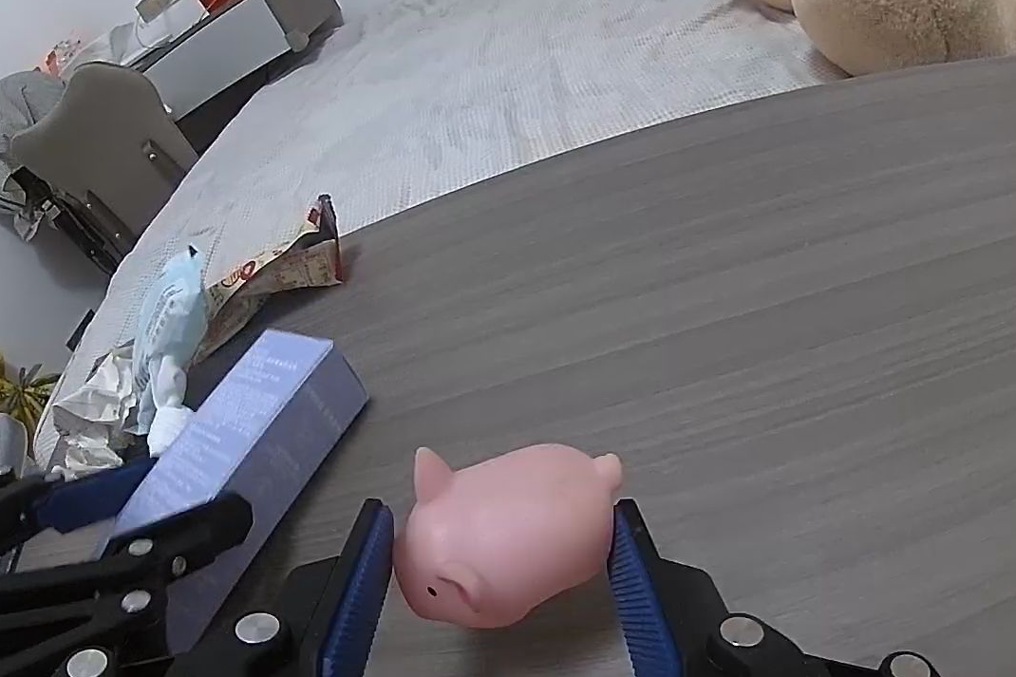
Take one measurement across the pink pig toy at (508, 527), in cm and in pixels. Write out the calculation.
True size: about 3.5 cm
Edge pixels: (508, 452), (508, 626)
Size in the image = 626 - 452 = 174 px
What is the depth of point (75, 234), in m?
1.314
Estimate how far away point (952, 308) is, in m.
0.149
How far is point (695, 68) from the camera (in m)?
0.522
